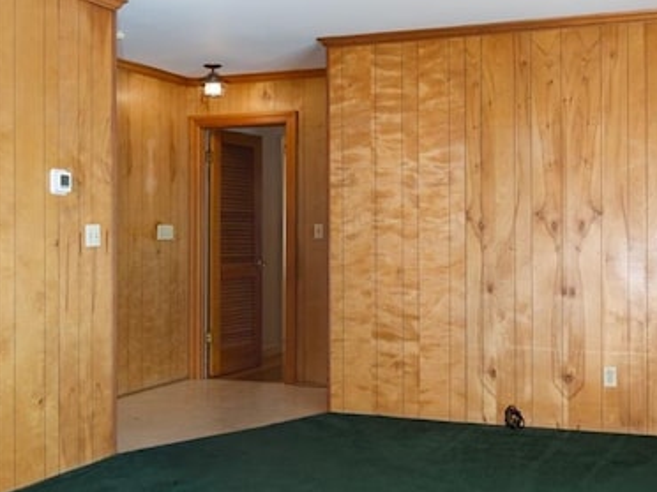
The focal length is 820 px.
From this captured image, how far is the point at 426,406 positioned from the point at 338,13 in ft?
8.37

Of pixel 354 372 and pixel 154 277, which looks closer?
pixel 354 372

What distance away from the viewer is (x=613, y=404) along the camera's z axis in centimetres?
487

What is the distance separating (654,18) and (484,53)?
1035 millimetres

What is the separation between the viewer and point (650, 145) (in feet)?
15.7

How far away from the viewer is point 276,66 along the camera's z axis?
646 centimetres

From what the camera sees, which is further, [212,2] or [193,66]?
[193,66]

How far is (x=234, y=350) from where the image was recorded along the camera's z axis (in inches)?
290

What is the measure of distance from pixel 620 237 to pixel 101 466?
10.6 feet

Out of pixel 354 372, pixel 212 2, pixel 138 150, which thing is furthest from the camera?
pixel 138 150

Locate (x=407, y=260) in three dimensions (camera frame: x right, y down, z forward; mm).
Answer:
(520, 92, 5397)

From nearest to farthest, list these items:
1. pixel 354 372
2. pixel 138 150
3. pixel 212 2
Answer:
pixel 212 2 → pixel 354 372 → pixel 138 150

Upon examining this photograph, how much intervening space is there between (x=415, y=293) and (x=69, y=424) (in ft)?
7.34

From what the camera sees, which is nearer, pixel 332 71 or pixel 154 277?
pixel 332 71

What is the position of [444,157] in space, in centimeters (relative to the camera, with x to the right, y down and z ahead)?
(75, -57, 528)

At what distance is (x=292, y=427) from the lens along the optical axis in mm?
5214

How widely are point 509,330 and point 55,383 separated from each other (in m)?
2.66

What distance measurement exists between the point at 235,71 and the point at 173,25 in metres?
1.54

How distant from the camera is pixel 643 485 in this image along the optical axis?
3.88 m

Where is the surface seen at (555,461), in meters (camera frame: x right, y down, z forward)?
(1.21, 1.15, 4.33)

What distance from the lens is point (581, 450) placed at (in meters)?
4.51

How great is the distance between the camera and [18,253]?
13.4 feet

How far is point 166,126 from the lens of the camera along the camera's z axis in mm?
6902
